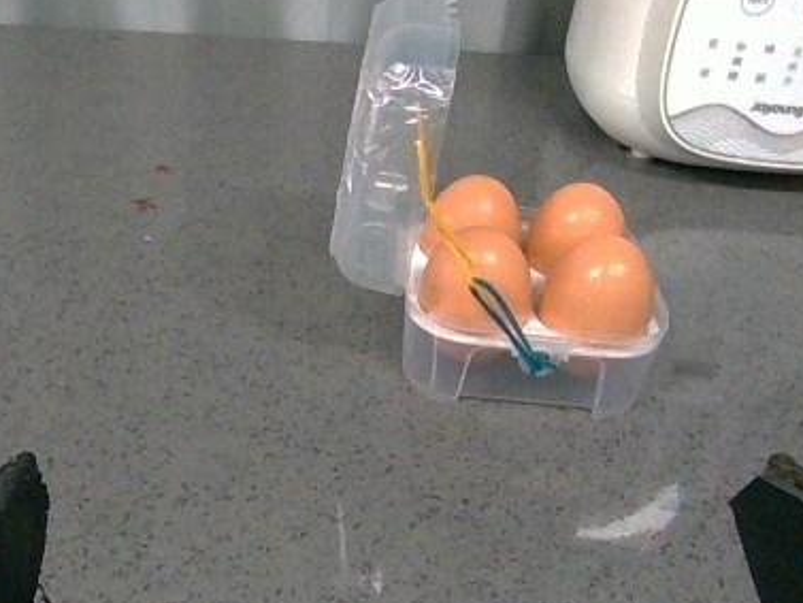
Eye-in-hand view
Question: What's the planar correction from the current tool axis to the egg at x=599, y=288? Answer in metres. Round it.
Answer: right by 0.09 m, down by 0.08 m

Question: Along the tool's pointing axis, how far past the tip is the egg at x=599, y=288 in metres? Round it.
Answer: 0.19 m

